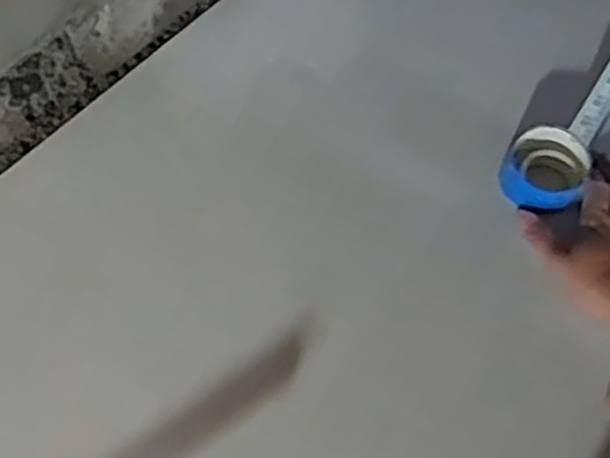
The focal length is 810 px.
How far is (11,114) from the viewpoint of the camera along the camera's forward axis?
2.595 feet

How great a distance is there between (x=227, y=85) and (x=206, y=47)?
4.4 centimetres

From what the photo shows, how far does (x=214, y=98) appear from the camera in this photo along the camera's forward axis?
33.38 inches

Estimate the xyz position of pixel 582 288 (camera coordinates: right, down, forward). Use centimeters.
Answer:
(24.4, 5.3, 73.4)

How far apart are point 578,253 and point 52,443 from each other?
0.547 metres

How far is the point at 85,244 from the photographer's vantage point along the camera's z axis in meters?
0.865

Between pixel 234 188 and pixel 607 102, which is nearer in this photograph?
pixel 607 102

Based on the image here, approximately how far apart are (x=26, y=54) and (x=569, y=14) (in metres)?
0.682

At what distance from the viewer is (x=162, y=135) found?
0.861m

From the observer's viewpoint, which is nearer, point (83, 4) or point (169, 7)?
point (83, 4)

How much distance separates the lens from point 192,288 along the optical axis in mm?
879

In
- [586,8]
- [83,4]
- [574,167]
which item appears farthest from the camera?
[586,8]

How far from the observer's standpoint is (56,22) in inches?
28.81

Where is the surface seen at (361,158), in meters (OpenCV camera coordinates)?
(0.058, -0.073, 0.847)

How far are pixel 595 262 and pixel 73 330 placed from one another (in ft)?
1.709

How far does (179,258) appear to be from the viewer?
88.1 centimetres

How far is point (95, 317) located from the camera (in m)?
0.857

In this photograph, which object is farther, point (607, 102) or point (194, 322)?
point (194, 322)

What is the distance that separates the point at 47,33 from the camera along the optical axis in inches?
28.82

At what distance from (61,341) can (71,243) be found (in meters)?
0.105

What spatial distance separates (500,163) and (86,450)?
516 millimetres

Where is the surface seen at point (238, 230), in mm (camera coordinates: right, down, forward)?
(-72, 2, 882)

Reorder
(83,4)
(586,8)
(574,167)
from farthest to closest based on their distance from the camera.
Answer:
1. (586,8)
2. (574,167)
3. (83,4)
